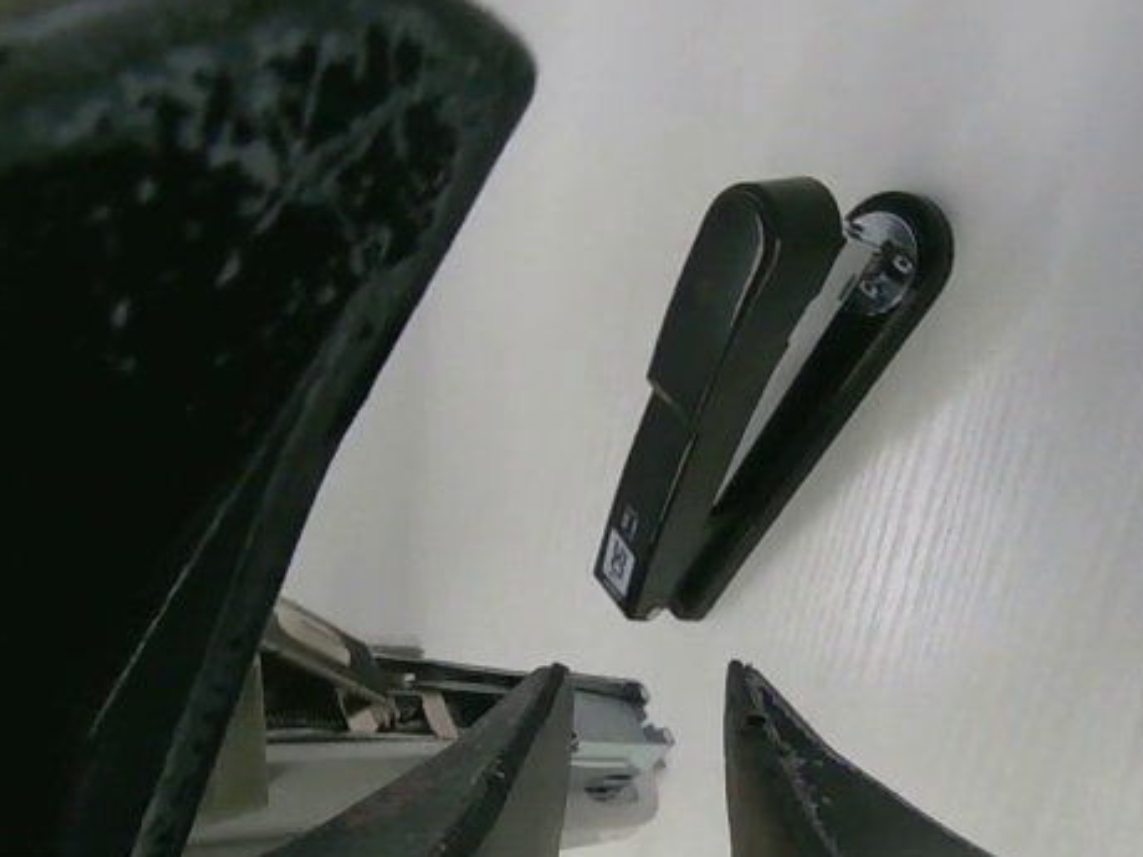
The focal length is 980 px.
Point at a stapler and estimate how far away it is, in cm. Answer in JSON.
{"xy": [726, 363], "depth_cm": 24.8}
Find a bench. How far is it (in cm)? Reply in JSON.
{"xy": [1111, 326], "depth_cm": 23.9}
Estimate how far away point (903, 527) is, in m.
0.282
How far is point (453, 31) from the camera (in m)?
0.050
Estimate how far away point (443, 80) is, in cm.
5.1
